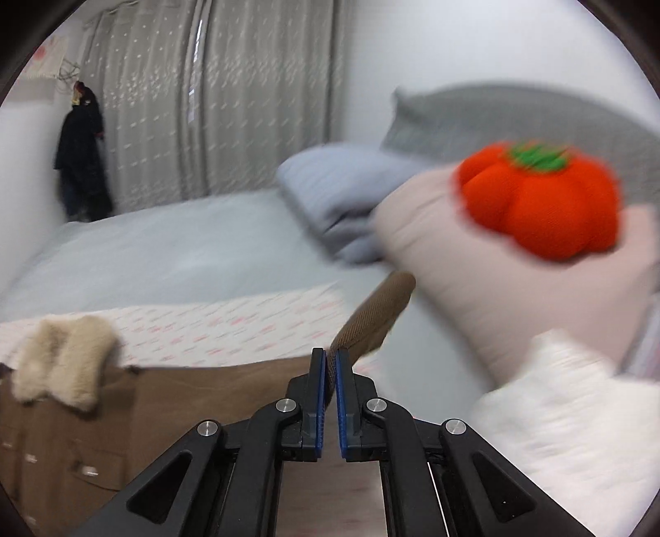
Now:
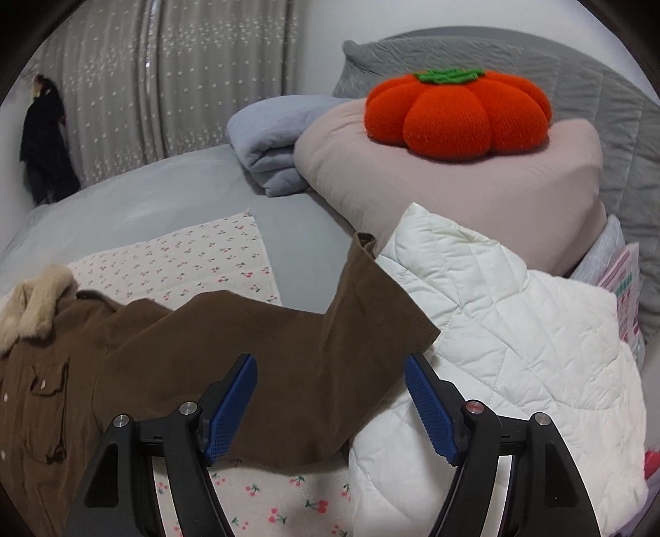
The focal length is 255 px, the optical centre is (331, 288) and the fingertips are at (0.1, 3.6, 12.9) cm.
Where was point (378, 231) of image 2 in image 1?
[490, 334]
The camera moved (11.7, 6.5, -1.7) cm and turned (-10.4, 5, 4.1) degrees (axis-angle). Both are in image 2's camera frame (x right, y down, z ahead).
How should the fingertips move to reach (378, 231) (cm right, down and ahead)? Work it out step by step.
Same point in image 1: (490, 334)
Lens distortion: too large to triangulate
Depth ≈ 33.7 cm
Right of the camera ≈ 6.3 cm
Down from the camera ≈ -7.7 cm
Offset = (right, down, depth) - fingertips = (6.3, -7.7, 33.7) - (0.1, 3.6, 12.9) = (6.2, -11.3, 20.8) cm
Between the fingers? no
